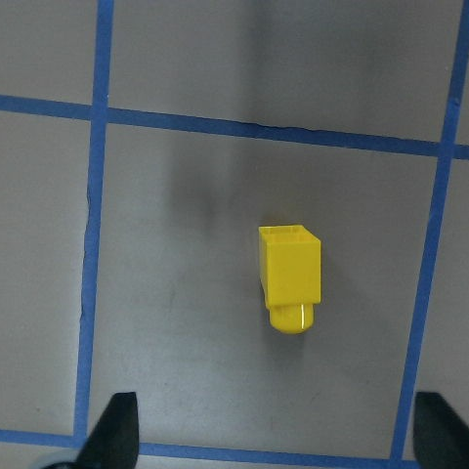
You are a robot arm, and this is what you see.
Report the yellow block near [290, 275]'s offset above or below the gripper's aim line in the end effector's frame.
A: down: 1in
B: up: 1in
B
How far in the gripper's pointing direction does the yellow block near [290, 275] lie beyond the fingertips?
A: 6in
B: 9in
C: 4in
C
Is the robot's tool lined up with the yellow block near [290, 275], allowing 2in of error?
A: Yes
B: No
A
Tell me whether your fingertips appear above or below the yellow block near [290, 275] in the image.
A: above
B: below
B
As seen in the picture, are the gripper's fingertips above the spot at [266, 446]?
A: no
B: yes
B
